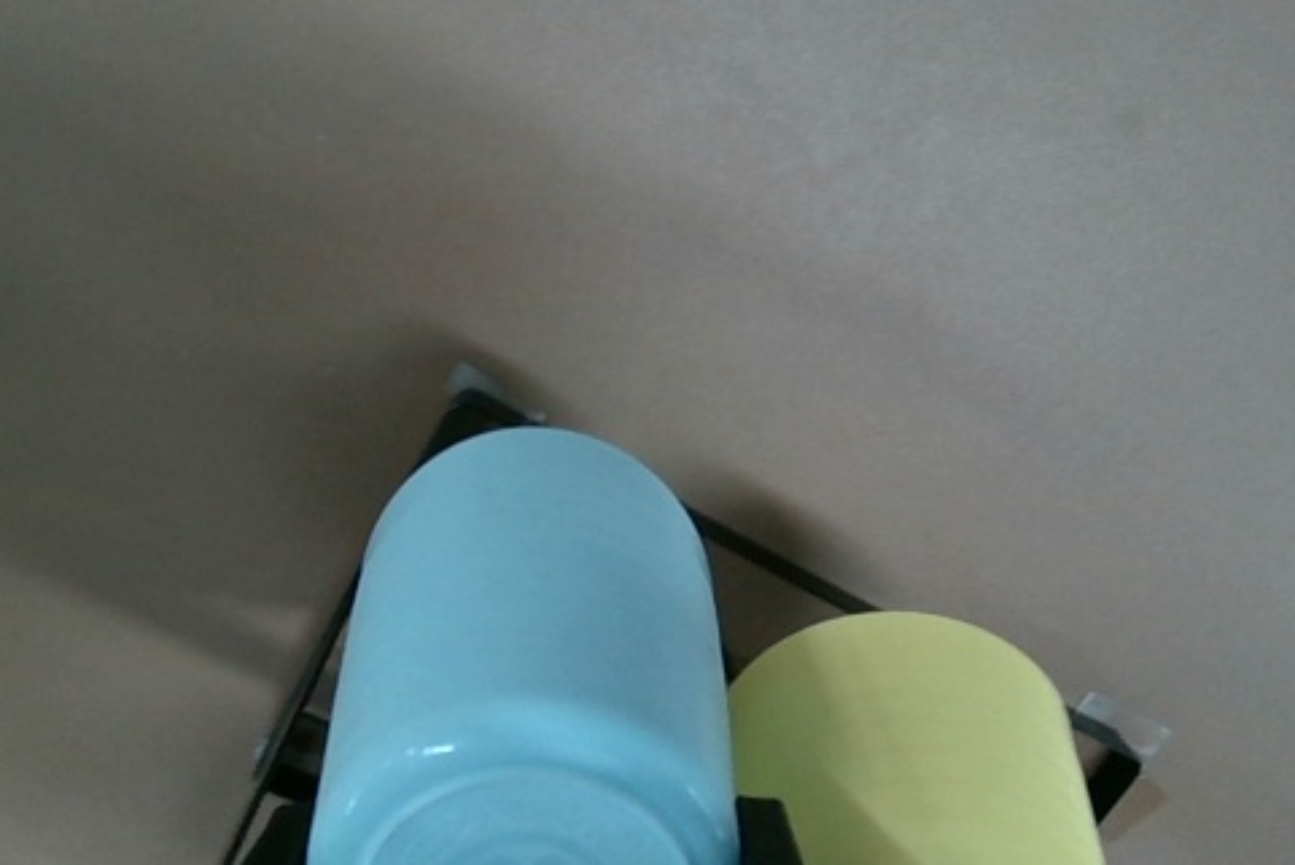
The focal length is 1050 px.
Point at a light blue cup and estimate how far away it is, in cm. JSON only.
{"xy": [526, 847], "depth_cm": 13.1}
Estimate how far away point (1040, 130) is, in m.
0.260
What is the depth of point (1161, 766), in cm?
32.0
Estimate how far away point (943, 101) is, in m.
0.257
